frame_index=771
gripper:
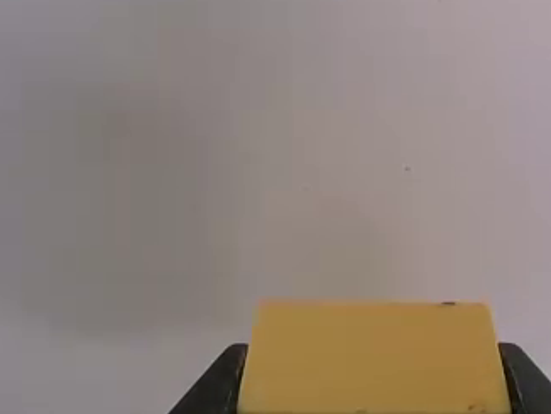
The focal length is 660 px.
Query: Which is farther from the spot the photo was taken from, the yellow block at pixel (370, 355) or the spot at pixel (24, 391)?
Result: the spot at pixel (24, 391)
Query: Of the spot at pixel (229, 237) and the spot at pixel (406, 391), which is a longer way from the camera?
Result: the spot at pixel (229, 237)
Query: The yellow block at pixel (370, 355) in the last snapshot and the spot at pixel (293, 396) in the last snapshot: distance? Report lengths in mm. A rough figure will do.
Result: 11 mm
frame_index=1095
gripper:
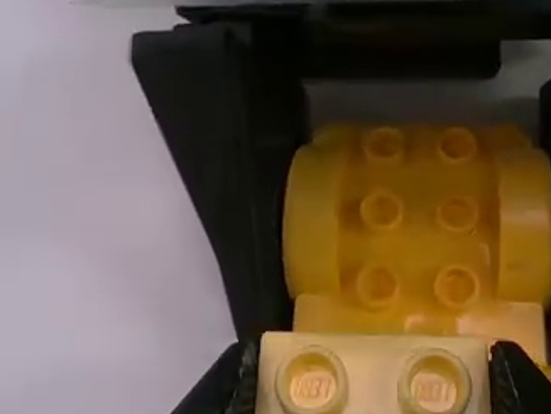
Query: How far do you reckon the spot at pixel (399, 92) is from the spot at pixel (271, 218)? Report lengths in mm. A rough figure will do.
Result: 70 mm
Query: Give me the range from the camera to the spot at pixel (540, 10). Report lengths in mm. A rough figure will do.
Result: 99 mm
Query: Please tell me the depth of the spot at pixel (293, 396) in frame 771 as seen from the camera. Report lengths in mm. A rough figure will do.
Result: 83 mm
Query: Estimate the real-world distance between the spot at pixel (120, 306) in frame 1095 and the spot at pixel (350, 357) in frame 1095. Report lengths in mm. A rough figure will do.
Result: 94 mm
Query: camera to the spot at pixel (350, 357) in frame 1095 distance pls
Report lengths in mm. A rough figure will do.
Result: 91 mm
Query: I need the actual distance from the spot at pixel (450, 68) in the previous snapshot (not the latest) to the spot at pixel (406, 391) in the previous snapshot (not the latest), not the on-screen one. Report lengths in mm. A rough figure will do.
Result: 63 mm
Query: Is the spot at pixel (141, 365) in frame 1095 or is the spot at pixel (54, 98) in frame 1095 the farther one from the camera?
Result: the spot at pixel (54, 98) in frame 1095
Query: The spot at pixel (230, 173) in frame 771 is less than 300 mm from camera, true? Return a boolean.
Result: true
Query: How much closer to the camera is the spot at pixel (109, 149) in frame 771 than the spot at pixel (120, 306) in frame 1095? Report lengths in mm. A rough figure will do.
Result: 46 mm
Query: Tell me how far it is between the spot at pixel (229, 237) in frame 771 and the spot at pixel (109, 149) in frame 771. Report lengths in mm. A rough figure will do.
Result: 29 mm
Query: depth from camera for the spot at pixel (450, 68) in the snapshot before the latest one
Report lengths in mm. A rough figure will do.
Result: 119 mm
